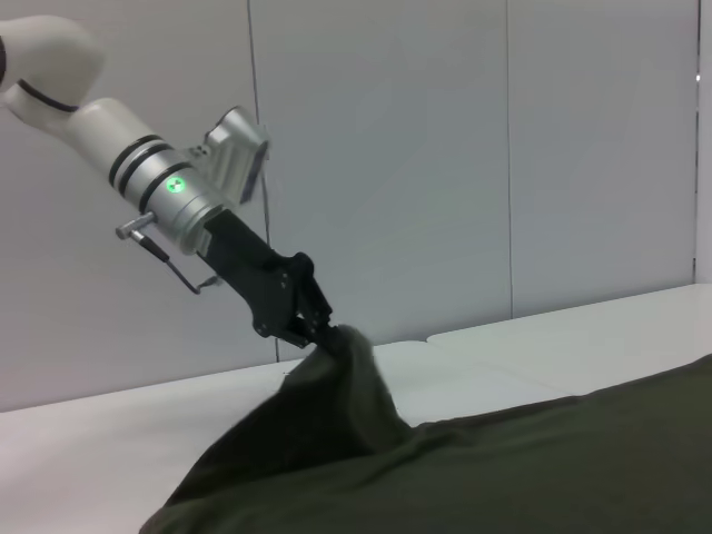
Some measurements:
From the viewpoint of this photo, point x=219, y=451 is fifty-five centimetres away.
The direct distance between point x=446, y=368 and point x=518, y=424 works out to twenty-one centimetres.
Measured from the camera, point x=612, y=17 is one hundred eight centimetres away.
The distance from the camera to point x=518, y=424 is sixty-one centimetres.
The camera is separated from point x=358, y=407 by fifty-seven centimetres.
